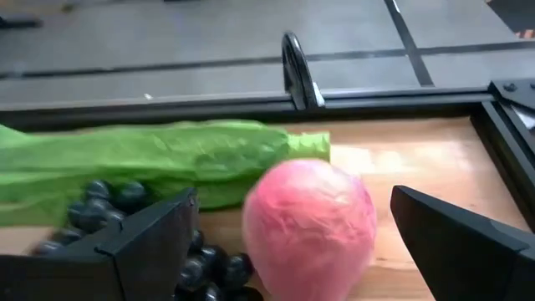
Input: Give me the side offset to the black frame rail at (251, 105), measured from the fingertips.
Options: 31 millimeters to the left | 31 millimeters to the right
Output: 31 millimeters to the left
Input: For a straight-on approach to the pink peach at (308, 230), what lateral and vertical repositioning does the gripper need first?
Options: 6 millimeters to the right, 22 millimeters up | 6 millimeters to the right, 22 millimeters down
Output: 6 millimeters to the right, 22 millimeters down
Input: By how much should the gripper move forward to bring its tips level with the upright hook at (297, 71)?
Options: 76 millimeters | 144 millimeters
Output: 144 millimeters
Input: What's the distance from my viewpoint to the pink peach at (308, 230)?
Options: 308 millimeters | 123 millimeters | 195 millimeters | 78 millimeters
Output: 123 millimeters
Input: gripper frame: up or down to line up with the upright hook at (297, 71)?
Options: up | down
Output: up
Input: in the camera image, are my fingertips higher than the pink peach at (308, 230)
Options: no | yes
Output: yes
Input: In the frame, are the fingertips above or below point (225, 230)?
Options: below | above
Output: above
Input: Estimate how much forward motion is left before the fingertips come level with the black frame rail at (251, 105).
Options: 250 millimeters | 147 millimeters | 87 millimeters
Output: 147 millimeters
